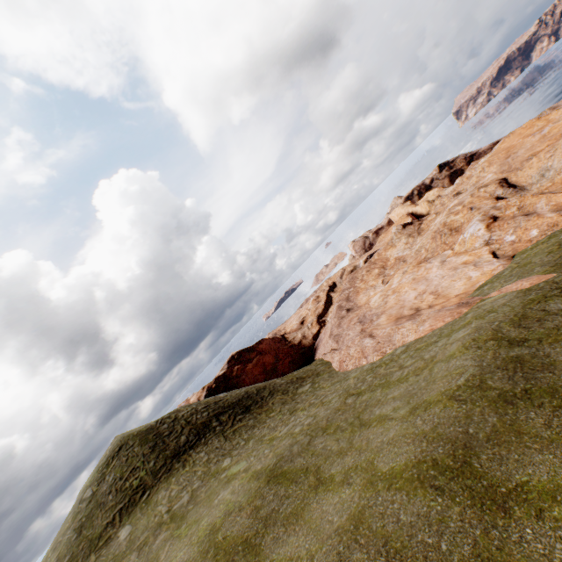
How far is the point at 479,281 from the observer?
19391mm

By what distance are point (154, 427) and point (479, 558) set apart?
27398 millimetres

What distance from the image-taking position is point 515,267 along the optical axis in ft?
56.2

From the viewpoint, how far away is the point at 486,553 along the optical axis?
5.02 m

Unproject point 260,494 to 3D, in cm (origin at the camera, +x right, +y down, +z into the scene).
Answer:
(-83, 857, 1126)

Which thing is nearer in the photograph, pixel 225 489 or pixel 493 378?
pixel 493 378

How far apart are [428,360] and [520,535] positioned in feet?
29.3

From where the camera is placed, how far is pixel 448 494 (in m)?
6.27

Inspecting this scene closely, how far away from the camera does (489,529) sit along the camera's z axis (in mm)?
5332

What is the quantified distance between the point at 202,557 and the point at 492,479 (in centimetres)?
972

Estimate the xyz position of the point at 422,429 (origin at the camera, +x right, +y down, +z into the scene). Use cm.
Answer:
(428, 449, 848)

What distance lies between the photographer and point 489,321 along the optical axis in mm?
12258

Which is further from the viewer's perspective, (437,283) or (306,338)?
(306,338)

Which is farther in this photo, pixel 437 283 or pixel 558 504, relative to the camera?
pixel 437 283

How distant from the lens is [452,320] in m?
16.3

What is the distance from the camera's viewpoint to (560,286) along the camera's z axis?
11.6 m

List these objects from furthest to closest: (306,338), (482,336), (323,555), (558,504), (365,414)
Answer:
(306,338), (365,414), (482,336), (323,555), (558,504)

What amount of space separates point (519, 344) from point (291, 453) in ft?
34.3

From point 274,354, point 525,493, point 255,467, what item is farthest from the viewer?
point 274,354

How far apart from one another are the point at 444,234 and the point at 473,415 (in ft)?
81.5

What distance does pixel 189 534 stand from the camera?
41.7 feet

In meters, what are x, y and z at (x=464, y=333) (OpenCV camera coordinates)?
(8.34, 2.37, 12.73)

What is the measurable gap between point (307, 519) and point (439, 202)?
187 feet
